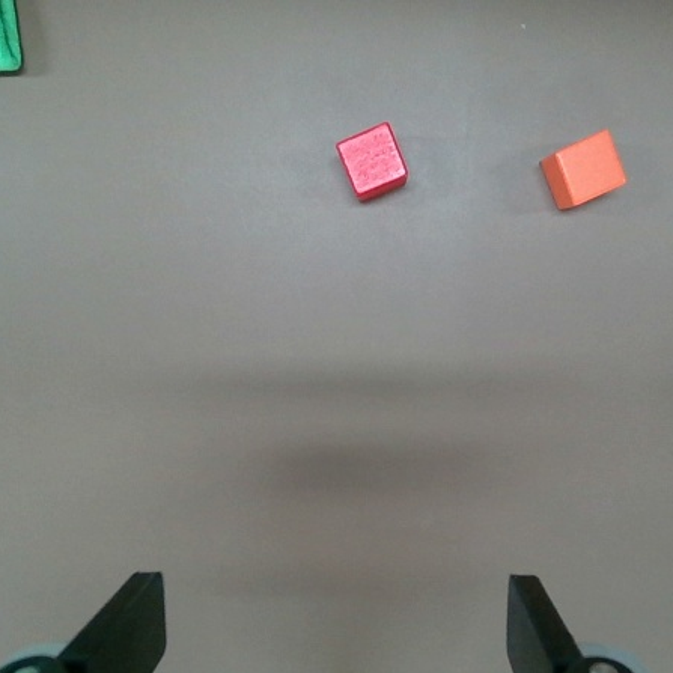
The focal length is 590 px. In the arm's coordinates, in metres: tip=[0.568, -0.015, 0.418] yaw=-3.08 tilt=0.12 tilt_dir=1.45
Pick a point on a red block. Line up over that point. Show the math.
Red block: pixel (372, 158)
Spot straight below the gripper: (373, 341)
Gap right in the image ≈ 0.004 m
Gap up in the image ≈ 0.166 m
Image right, in the arm's axes = (cos(yaw), sin(yaw)) = (cos(-3.08), sin(-3.08)) = (-0.998, -0.062)
Image up, in the arm's axes = (-sin(yaw), cos(yaw)) = (0.062, -0.998)
Move = gap right × image right + gap up × image up = 0.004 × (-0.998, -0.062) + 0.166 × (0.062, -0.998) = (0.006, -0.166) m
Target = tip + move = (0.568, -0.015) + (0.006, -0.166) = (0.574, -0.181) m
Distance to move = √(0.006² + (-0.166)²) = 0.166 m
Lined up to begin with (within 0.02 m)? 0.166 ≥ 0.02, so no
